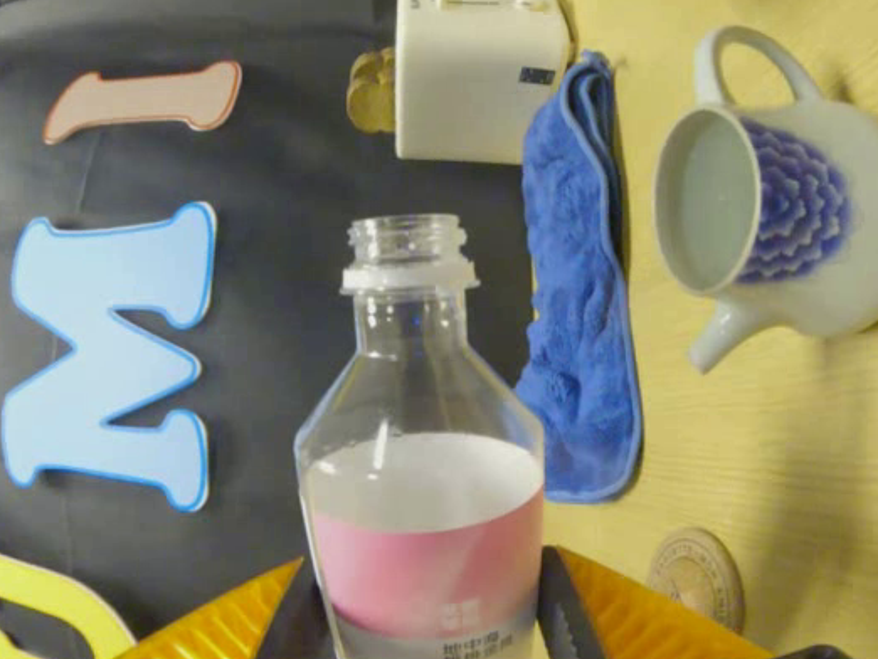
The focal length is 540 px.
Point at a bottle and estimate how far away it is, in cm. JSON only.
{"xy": [419, 441], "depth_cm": 10.9}
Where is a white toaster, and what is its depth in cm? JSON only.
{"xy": [480, 32], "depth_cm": 40.1}
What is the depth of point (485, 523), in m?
0.105
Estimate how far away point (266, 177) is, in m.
0.555
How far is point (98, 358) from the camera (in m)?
0.510
